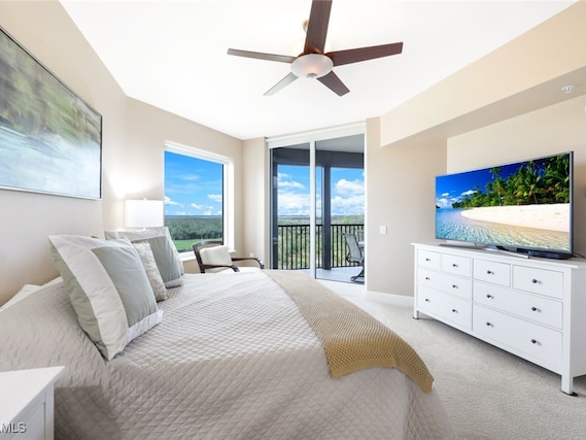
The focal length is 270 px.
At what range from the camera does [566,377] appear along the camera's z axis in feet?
6.14

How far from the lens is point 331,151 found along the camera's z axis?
14.5 ft

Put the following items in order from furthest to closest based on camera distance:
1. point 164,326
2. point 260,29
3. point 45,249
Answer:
point 260,29 > point 45,249 > point 164,326

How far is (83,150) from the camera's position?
1.92 meters

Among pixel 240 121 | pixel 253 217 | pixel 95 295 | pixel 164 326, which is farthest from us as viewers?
pixel 253 217

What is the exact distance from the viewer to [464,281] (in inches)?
103

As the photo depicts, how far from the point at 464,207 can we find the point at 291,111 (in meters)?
2.30

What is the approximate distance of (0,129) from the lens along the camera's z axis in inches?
45.3

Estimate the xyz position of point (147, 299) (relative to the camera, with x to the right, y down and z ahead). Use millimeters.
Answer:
(-696, 379, 1270)

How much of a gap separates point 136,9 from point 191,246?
290 centimetres

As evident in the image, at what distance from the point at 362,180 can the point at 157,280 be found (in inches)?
129

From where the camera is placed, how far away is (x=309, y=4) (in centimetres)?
173

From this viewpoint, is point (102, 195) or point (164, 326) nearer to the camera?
point (164, 326)

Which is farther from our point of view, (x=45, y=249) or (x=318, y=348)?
(x=45, y=249)

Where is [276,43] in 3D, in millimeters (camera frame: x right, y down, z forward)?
(-133, -1384, 2119)

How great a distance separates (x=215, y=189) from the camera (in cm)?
451

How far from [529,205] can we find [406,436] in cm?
214

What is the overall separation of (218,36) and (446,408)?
3.00 meters

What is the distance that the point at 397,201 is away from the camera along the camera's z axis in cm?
375

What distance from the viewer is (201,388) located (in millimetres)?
950

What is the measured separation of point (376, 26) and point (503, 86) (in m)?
1.14

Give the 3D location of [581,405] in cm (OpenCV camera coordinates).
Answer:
(181, 117, 176)

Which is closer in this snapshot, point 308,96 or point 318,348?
point 318,348
